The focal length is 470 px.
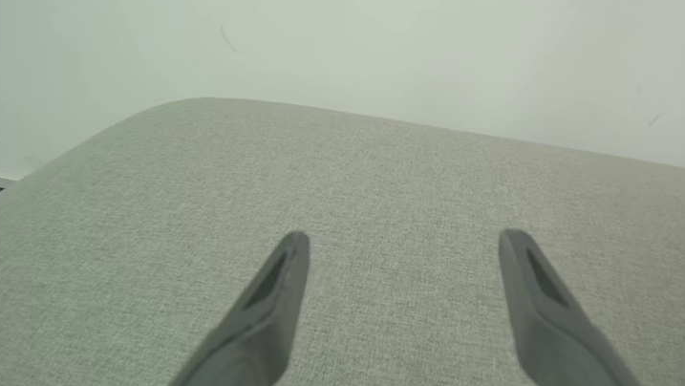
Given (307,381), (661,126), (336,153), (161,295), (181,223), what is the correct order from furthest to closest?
(661,126) > (336,153) > (181,223) > (161,295) > (307,381)

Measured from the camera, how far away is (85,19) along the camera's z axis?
0.691 meters

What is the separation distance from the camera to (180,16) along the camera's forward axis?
2.157 ft

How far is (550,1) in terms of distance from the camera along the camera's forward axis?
539mm

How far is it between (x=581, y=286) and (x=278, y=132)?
287 millimetres

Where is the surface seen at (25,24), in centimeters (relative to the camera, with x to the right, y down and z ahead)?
(-44.4, -23.7, 71.5)

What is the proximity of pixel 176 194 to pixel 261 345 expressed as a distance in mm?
269

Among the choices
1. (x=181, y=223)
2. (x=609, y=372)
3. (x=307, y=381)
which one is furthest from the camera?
(x=181, y=223)

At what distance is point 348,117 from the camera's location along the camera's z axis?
1.575 feet

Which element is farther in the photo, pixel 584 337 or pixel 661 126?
pixel 661 126

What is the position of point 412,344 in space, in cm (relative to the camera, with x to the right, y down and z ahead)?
(3.4, 7.4, 21.9)

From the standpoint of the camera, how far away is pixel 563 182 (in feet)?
1.173

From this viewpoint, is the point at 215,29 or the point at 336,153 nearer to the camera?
the point at 336,153

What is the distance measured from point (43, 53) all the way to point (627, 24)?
79.5 cm

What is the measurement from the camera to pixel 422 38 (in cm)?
59.4

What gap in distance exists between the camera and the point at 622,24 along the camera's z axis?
52.9 centimetres

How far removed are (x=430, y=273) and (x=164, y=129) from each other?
30.0 cm

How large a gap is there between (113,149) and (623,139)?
0.595m

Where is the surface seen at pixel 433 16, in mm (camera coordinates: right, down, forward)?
(114, -218, 580)

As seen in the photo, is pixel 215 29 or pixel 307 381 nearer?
pixel 307 381

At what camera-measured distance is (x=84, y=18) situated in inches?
27.15

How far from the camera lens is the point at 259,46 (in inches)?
25.59

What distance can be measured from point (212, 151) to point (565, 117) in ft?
1.485
